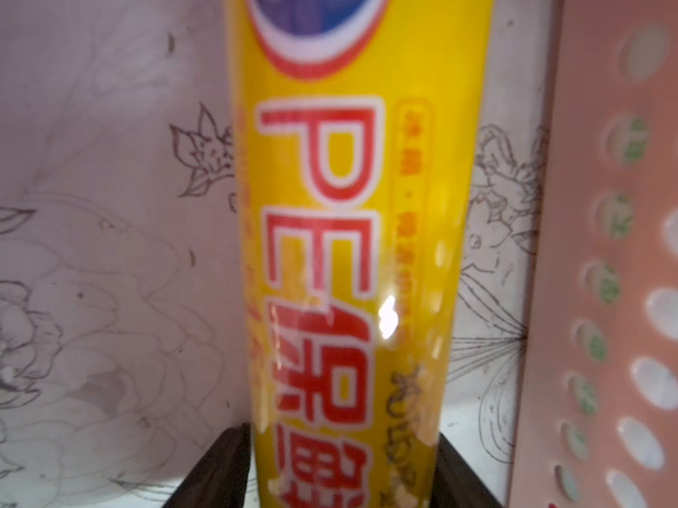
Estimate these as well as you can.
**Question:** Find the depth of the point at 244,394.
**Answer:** The point at 244,394 has a depth from the camera of 9.1 cm.

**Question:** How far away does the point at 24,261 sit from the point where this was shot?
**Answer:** In this image, the depth of the point at 24,261 is roughly 7.2 cm.

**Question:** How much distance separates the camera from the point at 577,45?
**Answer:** Along the camera's viewing axis, the point at 577,45 is 7.3 cm out.

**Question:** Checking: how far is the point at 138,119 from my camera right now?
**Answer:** Looking through the camera, the point at 138,119 is about 6.9 cm away.

